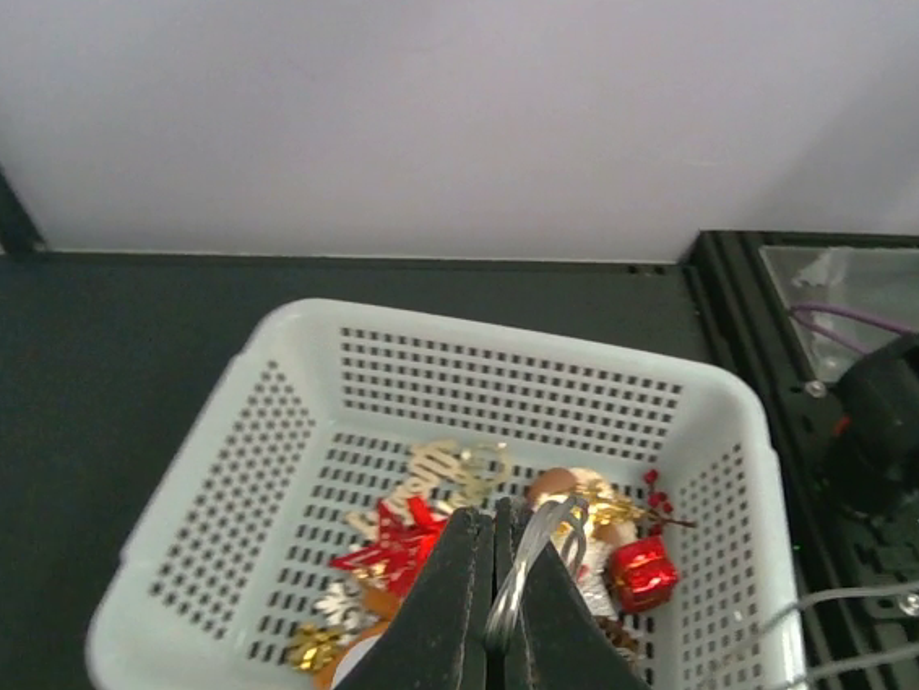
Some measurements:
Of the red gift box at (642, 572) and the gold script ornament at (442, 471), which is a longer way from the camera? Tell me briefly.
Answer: My answer is the gold script ornament.
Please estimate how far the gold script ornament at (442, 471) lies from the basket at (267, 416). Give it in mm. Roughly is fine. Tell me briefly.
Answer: They're about 134 millimeters apart.
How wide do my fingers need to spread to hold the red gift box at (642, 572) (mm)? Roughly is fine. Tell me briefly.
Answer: 42 millimeters wide.
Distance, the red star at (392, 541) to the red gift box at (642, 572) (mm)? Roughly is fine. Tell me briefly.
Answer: I get 168 millimeters.
